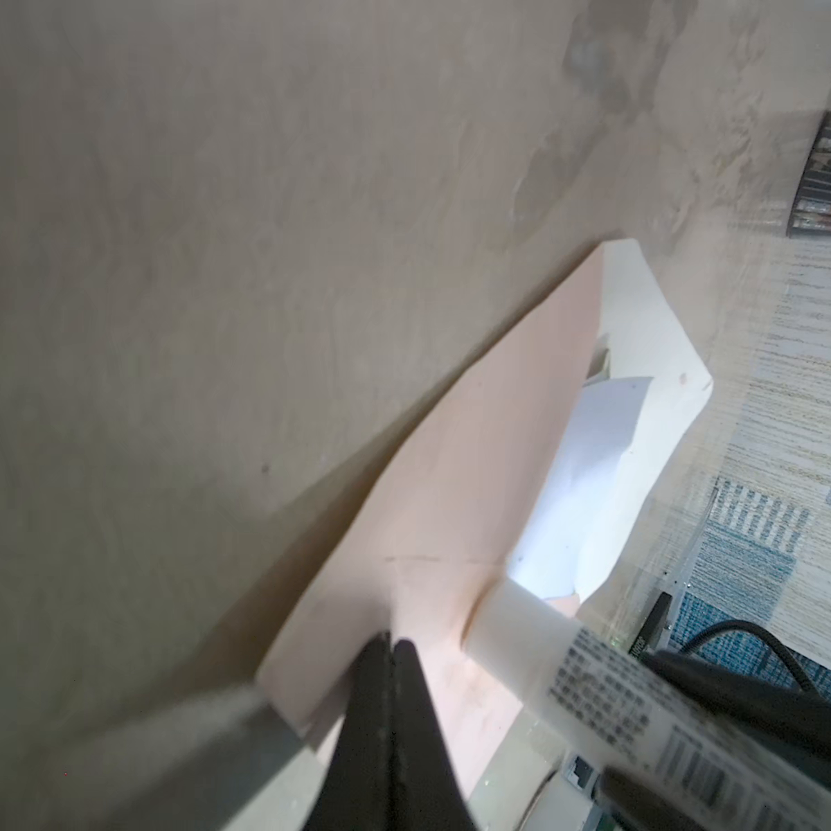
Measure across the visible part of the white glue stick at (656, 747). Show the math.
True span ≈ 2.0 cm
Edge pixels: (635, 780), (690, 699)
Apparent span = √((690 − 635)² + (780 − 699)²) = 98 px
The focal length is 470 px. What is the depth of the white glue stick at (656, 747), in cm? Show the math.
Depth = focal length × true span / apparent span = 470 × 2.0 / 98 = 9.6 cm
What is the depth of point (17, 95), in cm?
3.5
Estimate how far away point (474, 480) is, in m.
0.102
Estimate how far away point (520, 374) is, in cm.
10.3
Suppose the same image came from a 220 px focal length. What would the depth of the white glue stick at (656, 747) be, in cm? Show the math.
Depth = focal length × true span / apparent span = 220 × 2.0 / 98 = 4.5 cm
